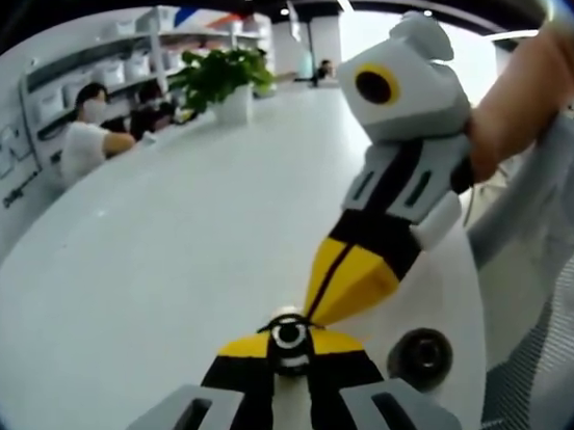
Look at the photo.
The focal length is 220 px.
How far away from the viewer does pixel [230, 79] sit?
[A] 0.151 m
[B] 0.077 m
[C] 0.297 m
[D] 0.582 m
[D]
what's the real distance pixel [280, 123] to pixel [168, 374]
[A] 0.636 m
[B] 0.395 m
[A]
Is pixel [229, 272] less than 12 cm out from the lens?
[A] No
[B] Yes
[A]
